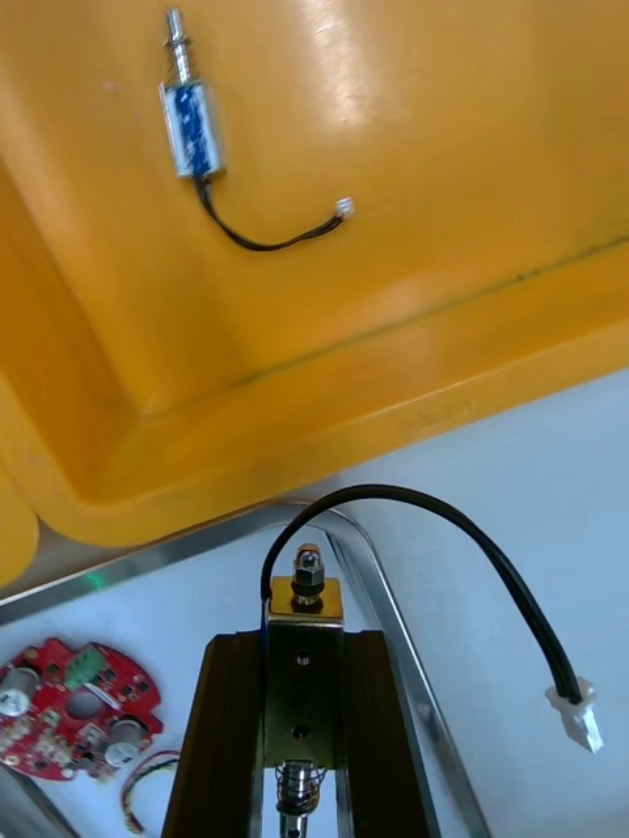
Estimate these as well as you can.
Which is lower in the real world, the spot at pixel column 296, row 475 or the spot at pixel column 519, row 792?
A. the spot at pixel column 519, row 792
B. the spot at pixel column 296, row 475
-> A
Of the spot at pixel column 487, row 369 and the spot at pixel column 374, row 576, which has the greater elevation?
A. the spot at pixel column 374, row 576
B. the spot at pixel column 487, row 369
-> B
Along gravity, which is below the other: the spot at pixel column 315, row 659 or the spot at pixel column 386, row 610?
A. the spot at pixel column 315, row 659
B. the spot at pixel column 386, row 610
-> B
